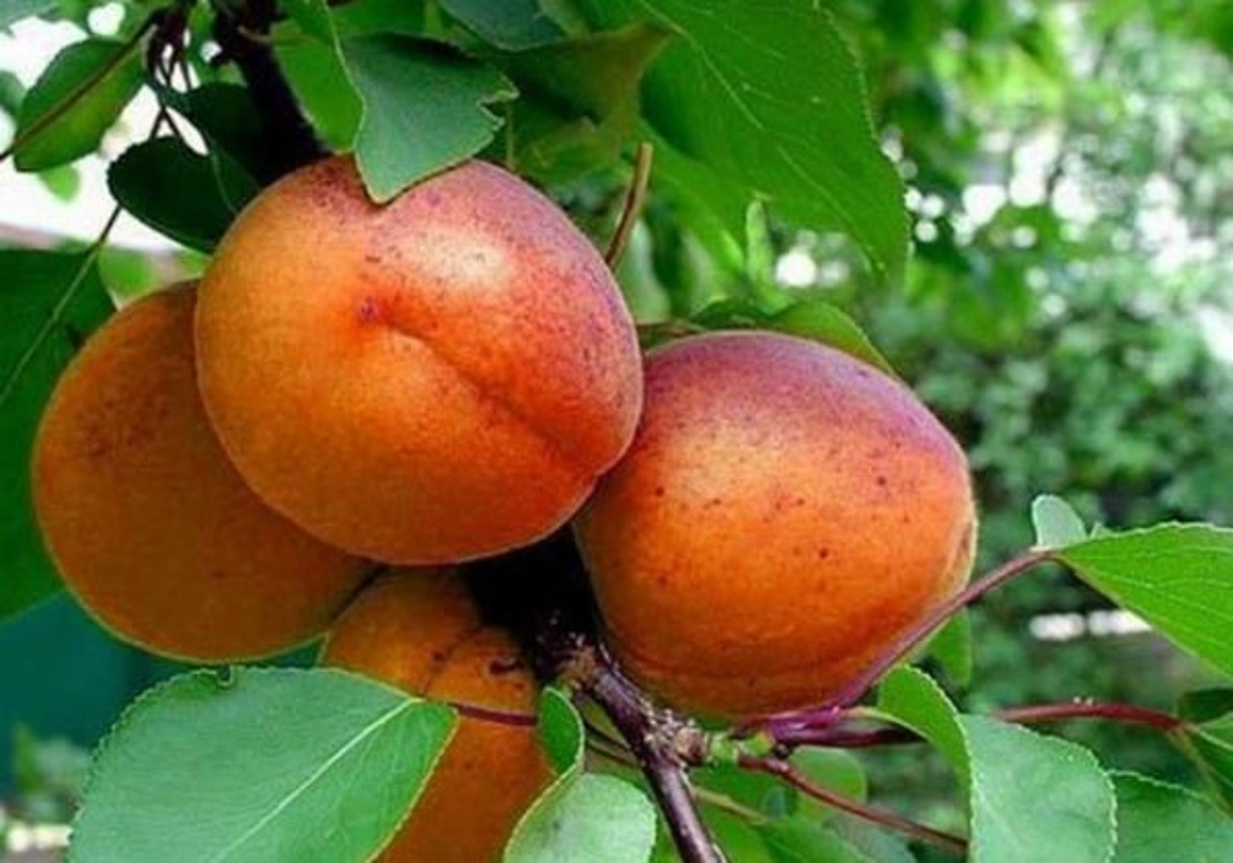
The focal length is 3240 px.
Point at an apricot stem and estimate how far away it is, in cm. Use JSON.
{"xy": [1005, 714], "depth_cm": 38.5}
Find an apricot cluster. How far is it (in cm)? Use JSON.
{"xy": [486, 455], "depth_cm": 34.9}
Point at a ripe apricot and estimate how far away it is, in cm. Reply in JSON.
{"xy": [416, 360], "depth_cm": 34.6}
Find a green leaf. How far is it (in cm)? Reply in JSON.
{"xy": [798, 323], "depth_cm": 41.8}
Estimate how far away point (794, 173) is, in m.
0.42
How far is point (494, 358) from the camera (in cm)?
34.8
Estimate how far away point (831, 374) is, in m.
0.38
